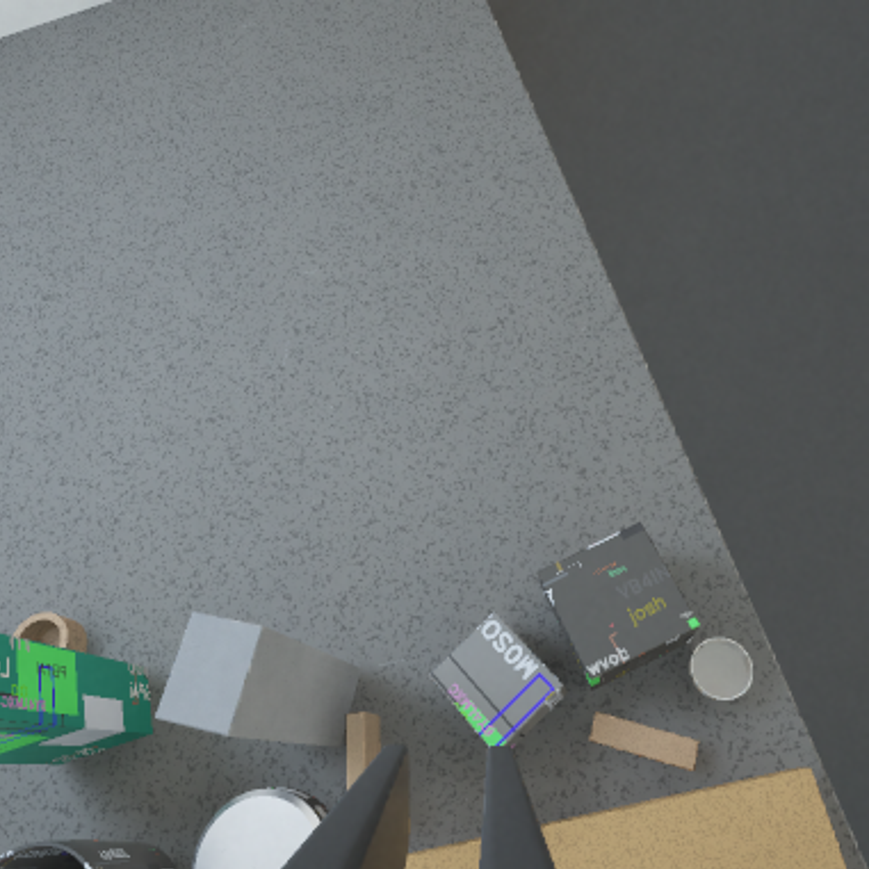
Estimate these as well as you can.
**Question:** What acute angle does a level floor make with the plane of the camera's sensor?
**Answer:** Roughly 27°.

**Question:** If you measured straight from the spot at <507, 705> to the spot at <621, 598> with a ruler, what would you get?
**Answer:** Roughly 3.6 inches.

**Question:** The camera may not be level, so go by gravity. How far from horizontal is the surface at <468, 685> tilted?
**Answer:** Roughly 0°.

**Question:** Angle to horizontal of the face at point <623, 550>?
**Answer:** Roughly 0°.

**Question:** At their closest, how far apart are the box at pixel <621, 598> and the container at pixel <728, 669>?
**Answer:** Roughly 0.2 inches.

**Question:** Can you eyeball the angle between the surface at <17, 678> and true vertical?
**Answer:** Roughly 0°.

